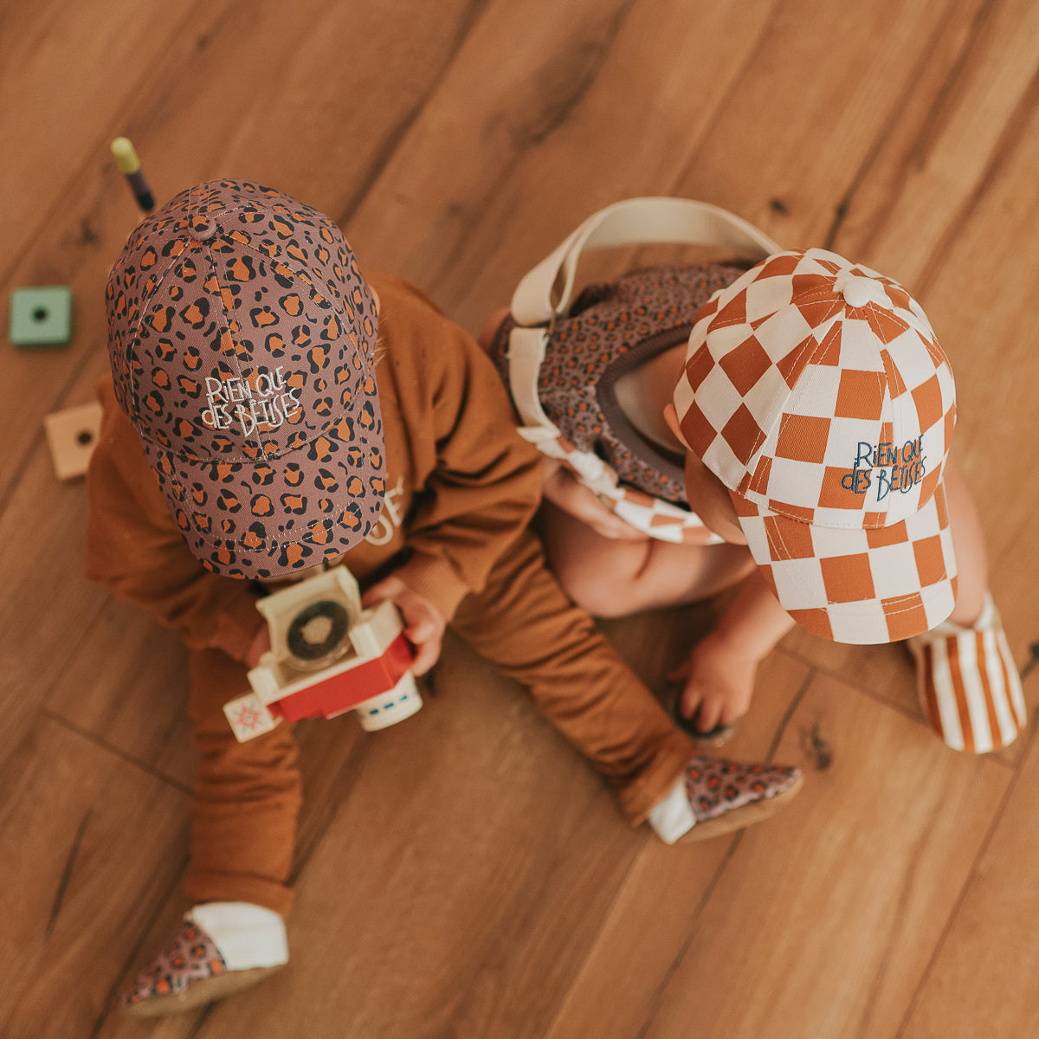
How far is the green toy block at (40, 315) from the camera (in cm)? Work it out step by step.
Edge pixels: (9, 315), (71, 315)
Real size ≈ 6.7 cm
Size in pixels = 71 - 9 = 62 px
Focal length ≈ 840 px
Depth = focal length · real size / size in pixels = 840 · 6.7 / 62 = 90.8 cm
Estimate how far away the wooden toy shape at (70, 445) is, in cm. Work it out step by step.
Edge pixels: (73, 407), (73, 478)
Real size ≈ 7.6 cm
Size in pixels = 478 - 407 = 71 px
Depth = focal length · real size / size in pixels = 840 · 7.6 / 71 = 89.9 cm
